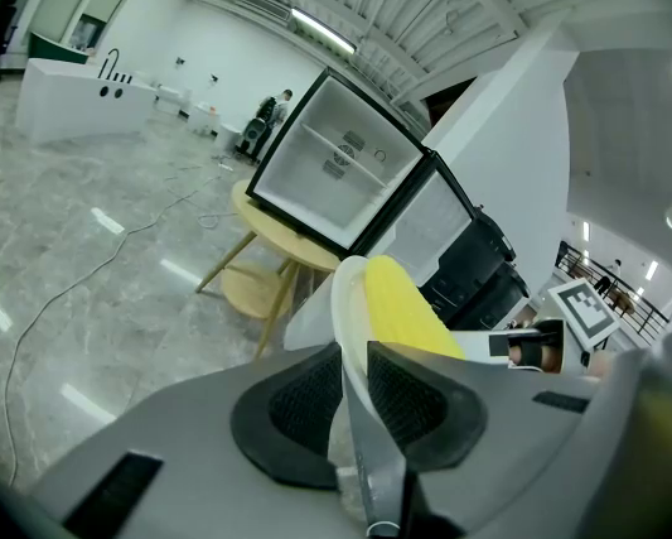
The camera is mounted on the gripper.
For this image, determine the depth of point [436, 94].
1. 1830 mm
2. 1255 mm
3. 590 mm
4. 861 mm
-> 1.
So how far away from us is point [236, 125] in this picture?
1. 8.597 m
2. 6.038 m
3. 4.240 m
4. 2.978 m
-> 4.
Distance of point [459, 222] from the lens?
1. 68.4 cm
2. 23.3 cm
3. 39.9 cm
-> 1.
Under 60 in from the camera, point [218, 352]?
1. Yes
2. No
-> 1.
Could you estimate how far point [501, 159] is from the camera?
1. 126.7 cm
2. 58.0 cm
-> 2.
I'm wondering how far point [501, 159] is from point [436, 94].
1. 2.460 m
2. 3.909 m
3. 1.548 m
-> 1.
